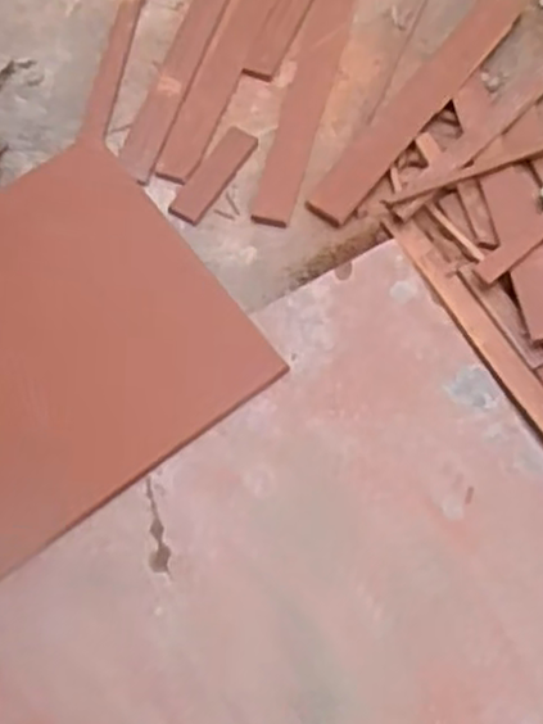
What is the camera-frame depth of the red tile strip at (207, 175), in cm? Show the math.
Edge pixels: (245, 132), (179, 218)
Physical span across the line of sight ~ 16.9 cm
Apparent span = sqrt((245 - 179)**2 + (218 - 132)**2) = 108 px
Focal length ~ 910 px
Distance from the camera = focal length * physical span / apparent span = 910 * 16.9 / 108 = 142.4 cm
